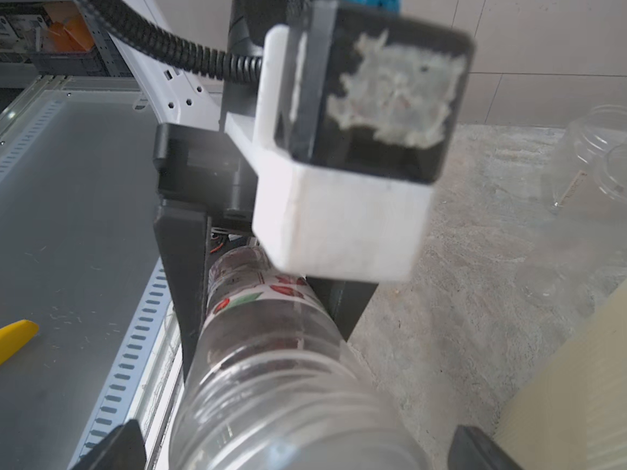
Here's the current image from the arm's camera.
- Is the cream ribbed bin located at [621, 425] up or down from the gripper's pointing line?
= down
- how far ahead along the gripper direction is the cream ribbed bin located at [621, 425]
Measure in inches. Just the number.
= 2.0
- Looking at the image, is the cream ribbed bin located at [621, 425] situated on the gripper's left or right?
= right
